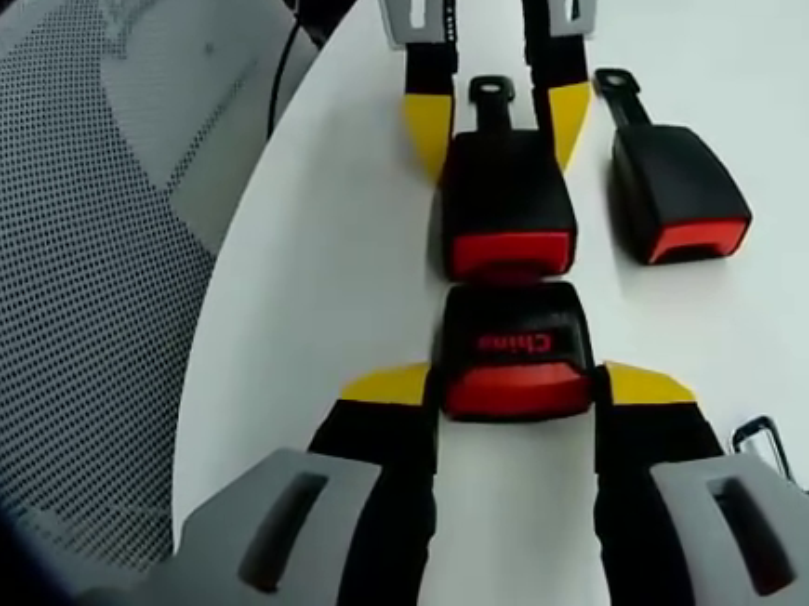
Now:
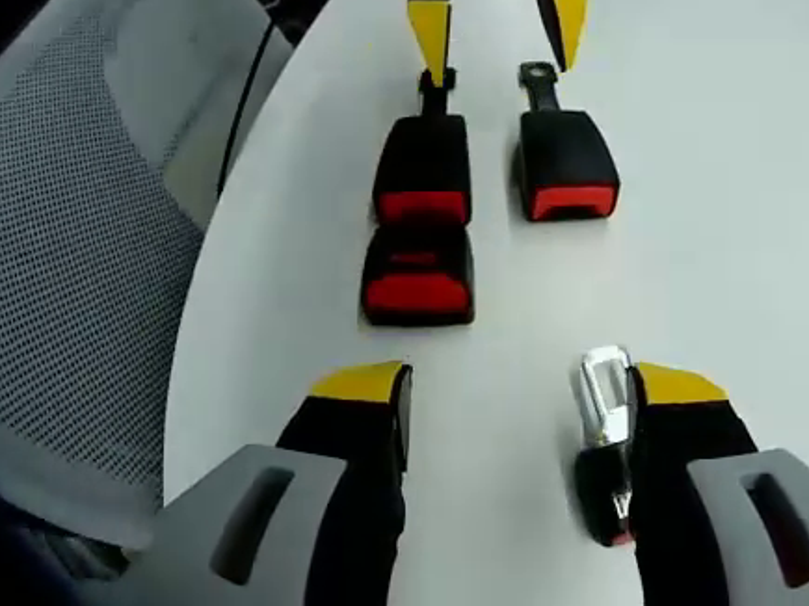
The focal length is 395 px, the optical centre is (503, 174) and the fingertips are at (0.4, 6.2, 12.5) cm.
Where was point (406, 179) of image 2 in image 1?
[479, 216]
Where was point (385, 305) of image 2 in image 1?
[490, 408]
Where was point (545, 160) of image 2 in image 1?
[662, 190]
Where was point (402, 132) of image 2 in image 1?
[463, 155]
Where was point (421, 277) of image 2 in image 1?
[534, 370]
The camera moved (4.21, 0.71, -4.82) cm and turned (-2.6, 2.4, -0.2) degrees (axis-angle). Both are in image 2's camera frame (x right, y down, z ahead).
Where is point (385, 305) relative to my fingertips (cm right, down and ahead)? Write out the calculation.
Same point in image 1: (490, 408)
Lens distortion: too large to triangulate
Depth ~ 16.8 cm
Right of the camera ~ -5.4 cm
Down from the camera ~ 6.0 cm
From the fingertips = (right, down, depth) - fingertips = (-5.4, 6.0, 16.8) - (0.4, 6.2, 12.5) = (-5.8, -0.2, 4.3) cm
Between the fingers? no
